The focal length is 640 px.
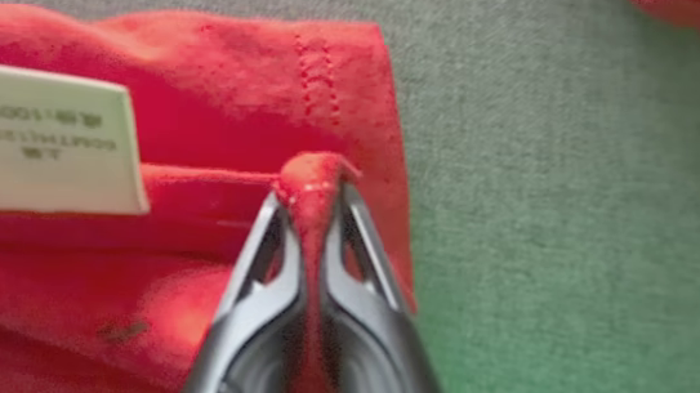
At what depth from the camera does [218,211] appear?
108 mm

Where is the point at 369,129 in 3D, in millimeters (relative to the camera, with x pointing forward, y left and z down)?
(116, -3, -12)

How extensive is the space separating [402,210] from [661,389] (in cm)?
5.0

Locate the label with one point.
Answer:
[30,135]

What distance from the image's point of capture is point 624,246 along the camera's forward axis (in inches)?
4.50

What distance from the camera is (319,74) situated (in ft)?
0.379

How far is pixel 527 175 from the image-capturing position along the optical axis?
4.65 inches

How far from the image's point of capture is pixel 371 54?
0.118 meters

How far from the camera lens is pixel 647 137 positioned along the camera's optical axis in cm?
12.0

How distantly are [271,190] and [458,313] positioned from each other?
3.8 cm

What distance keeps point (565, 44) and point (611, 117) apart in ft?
0.057

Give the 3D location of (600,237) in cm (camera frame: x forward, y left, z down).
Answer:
(11.5, -4.3, 0.7)

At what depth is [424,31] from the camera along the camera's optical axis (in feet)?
0.420

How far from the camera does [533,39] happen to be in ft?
0.417

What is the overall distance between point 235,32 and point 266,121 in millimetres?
19
